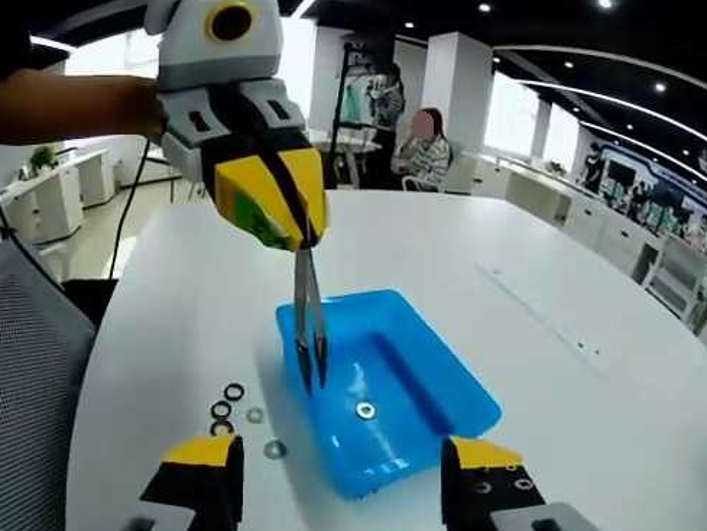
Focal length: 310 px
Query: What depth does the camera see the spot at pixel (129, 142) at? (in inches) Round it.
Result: 124
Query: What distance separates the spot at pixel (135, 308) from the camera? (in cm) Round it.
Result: 30
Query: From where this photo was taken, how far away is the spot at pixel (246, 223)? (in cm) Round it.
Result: 12
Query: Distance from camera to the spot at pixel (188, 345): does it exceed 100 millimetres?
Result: yes
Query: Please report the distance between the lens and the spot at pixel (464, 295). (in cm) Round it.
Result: 42
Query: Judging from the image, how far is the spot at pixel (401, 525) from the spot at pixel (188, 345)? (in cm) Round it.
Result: 25
